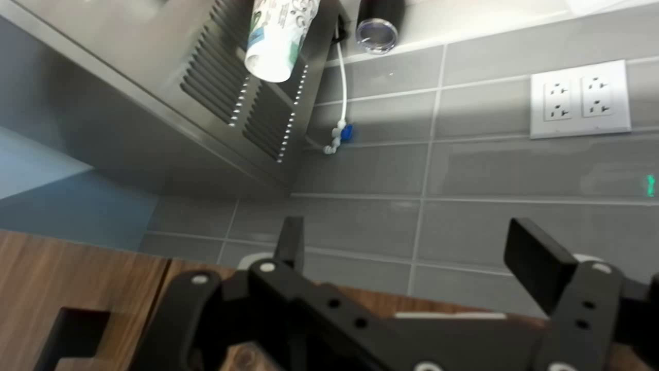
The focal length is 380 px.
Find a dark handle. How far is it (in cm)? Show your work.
Location: (77, 326)
Endpoints: (49, 332), (96, 351)
Span in pixels = sqrt((96 - 49)**2 + (351 - 332)**2) = 51 px
Real span ~ 3.7 cm
Depth = focal length * real span / span in pixels = 380 * 3.7 / 51 = 27.6 cm
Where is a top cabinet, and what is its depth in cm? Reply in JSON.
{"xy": [114, 280], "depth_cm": 32.4}
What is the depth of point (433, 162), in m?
0.640
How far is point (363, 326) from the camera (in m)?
0.084
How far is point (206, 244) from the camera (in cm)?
84.7
